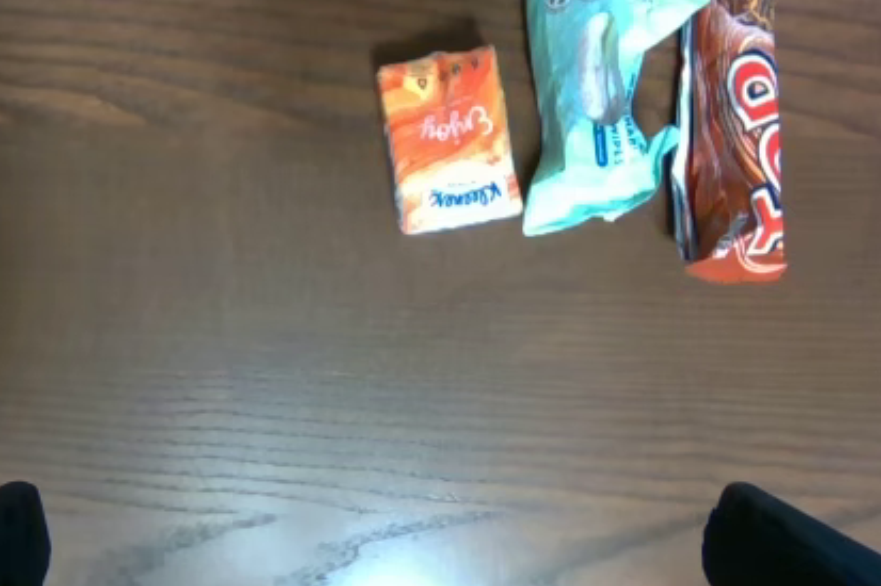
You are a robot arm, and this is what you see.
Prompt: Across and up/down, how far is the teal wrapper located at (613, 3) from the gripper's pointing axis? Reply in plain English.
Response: Shift 9.8 centimetres to the right and 4.9 centimetres up.

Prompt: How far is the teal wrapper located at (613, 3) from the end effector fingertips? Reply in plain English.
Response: That's about 25.9 centimetres.

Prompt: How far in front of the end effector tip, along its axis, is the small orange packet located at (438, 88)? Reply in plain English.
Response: It's 23.0 centimetres.

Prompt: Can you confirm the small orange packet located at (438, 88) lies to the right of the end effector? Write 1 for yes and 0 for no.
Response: 1

